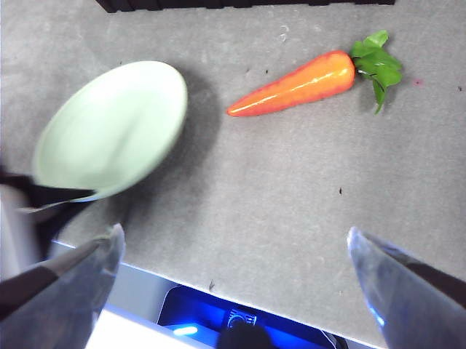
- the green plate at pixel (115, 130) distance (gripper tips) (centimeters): 32
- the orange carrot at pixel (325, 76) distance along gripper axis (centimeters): 22
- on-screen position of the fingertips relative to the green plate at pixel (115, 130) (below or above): below
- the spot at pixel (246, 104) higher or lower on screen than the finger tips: higher
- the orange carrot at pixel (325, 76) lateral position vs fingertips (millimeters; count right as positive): 86
